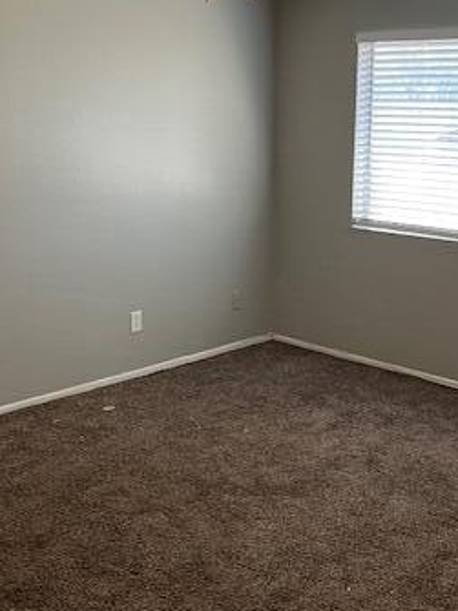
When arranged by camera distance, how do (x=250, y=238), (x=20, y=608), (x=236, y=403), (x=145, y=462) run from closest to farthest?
(x=20, y=608)
(x=145, y=462)
(x=236, y=403)
(x=250, y=238)

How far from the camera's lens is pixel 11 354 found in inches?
176

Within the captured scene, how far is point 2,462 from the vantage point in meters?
3.90

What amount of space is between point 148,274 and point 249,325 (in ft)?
3.08

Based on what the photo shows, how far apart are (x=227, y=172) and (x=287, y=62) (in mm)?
800

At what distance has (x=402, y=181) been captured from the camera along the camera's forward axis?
499 cm

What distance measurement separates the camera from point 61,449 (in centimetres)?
404

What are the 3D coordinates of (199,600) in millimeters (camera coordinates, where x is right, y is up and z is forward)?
(-92, -954, 2888)

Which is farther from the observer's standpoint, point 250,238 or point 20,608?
point 250,238

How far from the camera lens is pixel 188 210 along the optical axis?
16.8ft

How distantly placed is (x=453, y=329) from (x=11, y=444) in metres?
2.43

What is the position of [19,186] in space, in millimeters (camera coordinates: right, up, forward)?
(-1035, 589, 4319)

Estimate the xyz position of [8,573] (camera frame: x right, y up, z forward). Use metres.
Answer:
(-0.75, -0.91, 3.04)

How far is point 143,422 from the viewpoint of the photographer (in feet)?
14.4

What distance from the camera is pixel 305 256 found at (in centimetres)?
554

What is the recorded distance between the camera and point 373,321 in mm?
5228

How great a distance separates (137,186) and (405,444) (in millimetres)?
2006

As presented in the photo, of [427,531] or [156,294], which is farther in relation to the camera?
[156,294]

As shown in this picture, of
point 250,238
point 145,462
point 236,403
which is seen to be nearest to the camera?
point 145,462

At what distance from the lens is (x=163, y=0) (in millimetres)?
4712

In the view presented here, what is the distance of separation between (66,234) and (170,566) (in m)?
2.06

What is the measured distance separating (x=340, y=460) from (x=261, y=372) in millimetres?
1264
